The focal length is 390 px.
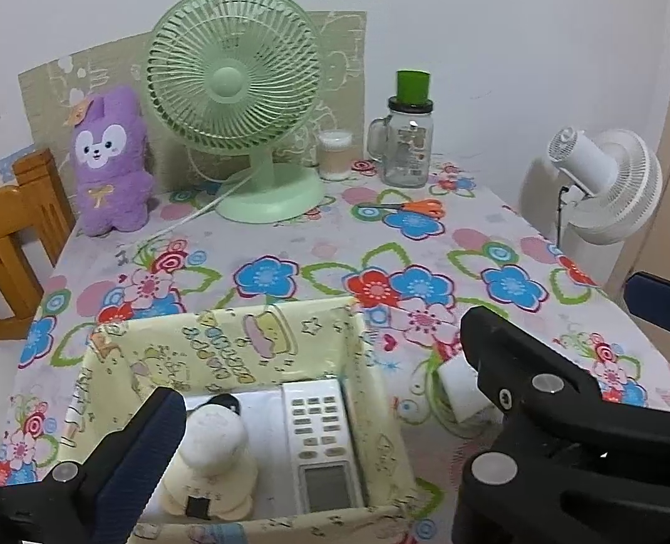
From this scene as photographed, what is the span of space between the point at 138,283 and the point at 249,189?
0.221m

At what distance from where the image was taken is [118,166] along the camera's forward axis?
481 mm

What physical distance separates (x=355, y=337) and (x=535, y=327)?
23.1cm

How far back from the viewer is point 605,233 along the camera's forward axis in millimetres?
681

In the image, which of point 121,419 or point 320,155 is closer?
point 121,419

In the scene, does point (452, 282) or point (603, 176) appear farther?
point (603, 176)

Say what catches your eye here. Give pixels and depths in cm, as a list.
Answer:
- cream round gadget (213, 461): 23.0 cm
- white remote (322, 439): 25.0 cm
- pale yellow patterned box (238, 338): 26.4 cm

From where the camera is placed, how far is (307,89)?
0.408 m

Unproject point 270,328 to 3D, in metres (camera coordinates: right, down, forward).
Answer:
(-0.045, 0.039, 0.263)

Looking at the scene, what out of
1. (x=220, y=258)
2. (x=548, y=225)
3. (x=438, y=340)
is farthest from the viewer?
(x=548, y=225)

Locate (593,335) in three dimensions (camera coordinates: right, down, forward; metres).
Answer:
(0.282, 0.068, 0.347)

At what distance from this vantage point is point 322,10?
0.523 meters

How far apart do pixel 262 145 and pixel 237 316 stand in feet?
0.909

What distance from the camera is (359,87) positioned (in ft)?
2.052

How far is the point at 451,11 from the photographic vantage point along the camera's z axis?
1.863ft

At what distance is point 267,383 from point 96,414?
13.5cm

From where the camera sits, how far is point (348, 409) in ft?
0.889

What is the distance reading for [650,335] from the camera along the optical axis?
106.5 cm
